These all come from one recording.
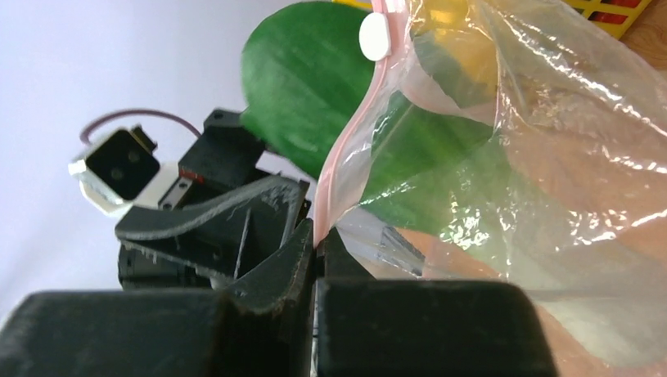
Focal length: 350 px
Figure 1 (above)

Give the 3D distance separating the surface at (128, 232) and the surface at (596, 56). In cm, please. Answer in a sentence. I get 35.6 cm.
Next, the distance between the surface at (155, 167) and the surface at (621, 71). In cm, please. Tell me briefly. Just about 36.9 cm.
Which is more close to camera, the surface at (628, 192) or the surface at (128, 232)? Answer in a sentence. It looks like the surface at (128, 232) is nearer.
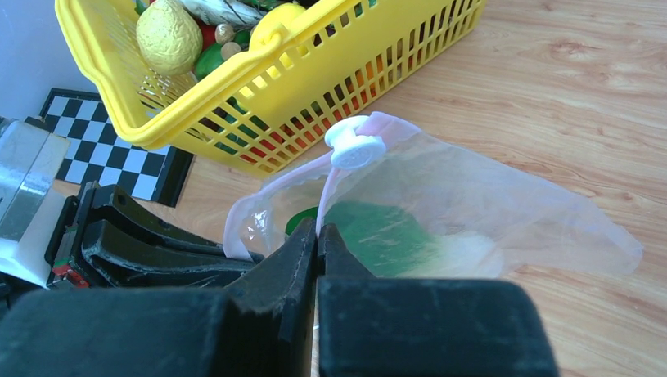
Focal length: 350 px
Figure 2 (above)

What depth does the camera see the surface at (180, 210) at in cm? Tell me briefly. Estimated at 53.5 cm.
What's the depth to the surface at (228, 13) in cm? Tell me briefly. 39.8 cm, roughly.
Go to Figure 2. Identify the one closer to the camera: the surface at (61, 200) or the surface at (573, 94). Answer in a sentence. The surface at (61, 200) is in front.
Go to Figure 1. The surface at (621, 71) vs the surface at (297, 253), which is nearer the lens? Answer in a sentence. Pretty sure it's the surface at (297, 253).
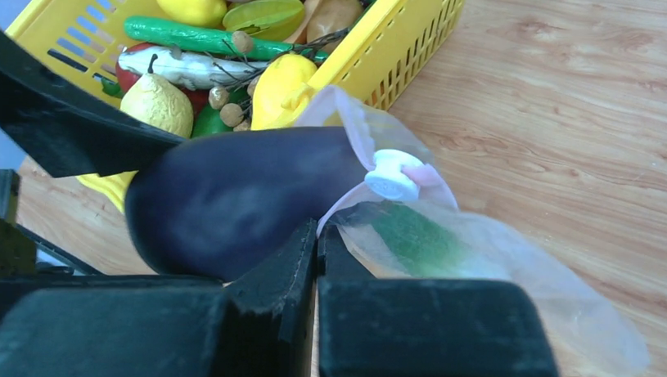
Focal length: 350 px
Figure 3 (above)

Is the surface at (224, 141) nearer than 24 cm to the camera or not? yes
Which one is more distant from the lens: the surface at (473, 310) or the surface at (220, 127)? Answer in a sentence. That's the surface at (220, 127).
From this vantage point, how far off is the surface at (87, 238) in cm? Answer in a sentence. I'd say 56.0 cm.
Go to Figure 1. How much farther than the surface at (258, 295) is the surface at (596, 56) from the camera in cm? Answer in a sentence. The surface at (596, 56) sits 19.9 cm further back.
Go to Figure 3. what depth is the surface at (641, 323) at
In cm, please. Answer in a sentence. I'd estimate 37.0 cm.
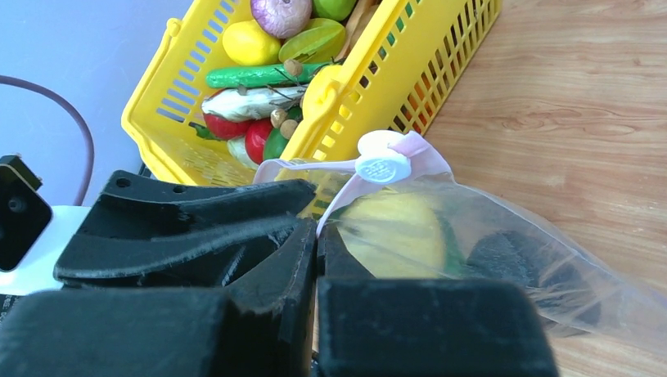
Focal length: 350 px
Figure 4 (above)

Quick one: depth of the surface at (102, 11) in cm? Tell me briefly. 70.0 cm from the camera.
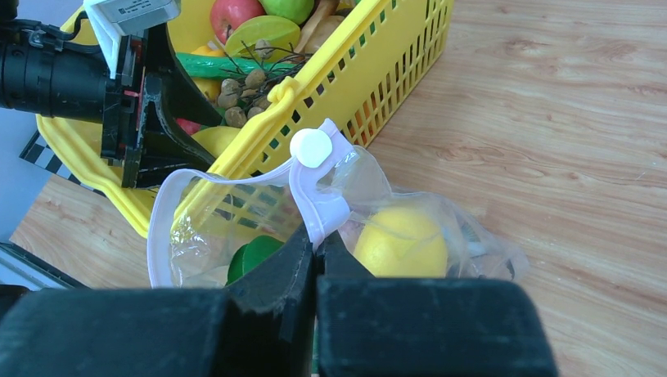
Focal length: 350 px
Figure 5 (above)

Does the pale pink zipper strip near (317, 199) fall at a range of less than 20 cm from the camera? yes
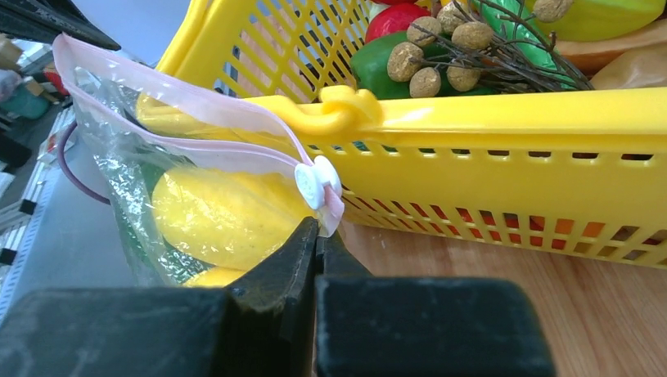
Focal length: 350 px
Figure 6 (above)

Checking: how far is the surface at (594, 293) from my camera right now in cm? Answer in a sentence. I'd estimate 26.8 cm.
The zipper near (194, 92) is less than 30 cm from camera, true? yes
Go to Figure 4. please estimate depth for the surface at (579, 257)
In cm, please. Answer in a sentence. That's 35.2 cm.
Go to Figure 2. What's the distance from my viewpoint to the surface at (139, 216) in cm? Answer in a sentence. It's roughly 22.1 cm from the lens.
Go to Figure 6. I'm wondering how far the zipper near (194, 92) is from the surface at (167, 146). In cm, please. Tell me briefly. Somewhere around 4.4 cm.
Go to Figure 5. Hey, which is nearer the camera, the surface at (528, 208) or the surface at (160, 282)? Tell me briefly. Closer: the surface at (160, 282)
